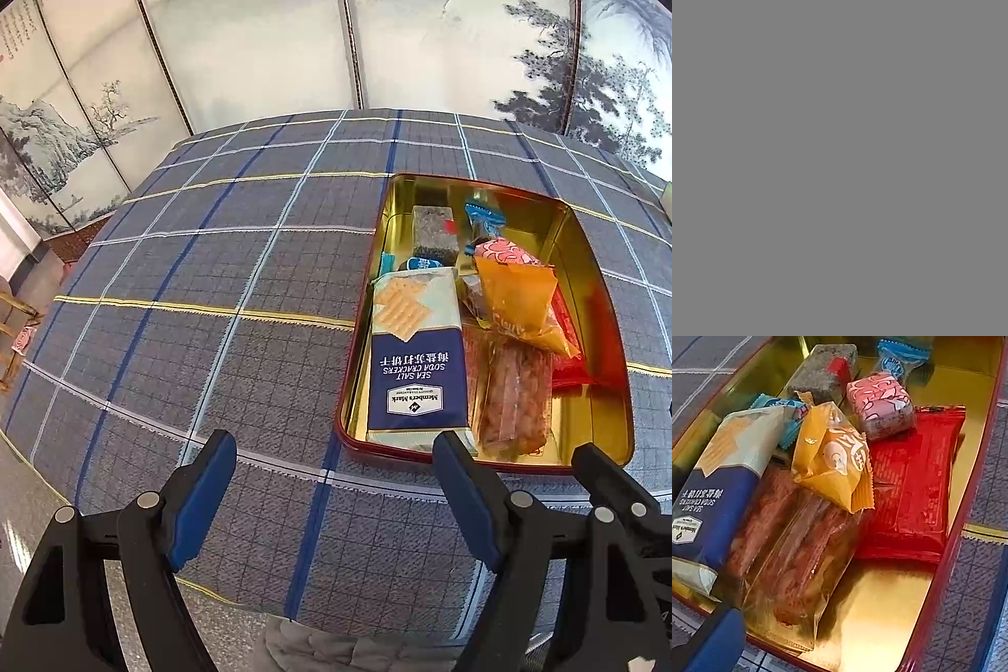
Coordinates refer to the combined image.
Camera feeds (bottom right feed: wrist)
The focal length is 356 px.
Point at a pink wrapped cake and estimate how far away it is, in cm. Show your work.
Location: (883, 404)
Endpoints: (856, 416), (907, 393)
Size in the image = sqrt((907 - 856)^2 + (416 - 393)^2) = 56 px
Physical size ≈ 3.3 cm
Distance from the camera = focal length * physical size / size in the image = 356 * 3.3 / 56 = 21.0 cm
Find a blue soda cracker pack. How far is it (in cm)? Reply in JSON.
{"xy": [718, 494], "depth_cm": 17.6}
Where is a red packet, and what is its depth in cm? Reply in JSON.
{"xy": [908, 494], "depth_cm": 19.1}
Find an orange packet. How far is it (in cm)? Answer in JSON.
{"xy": [833, 458], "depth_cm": 15.6}
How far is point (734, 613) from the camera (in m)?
0.094
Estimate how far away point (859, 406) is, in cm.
20.0
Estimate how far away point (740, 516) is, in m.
0.176
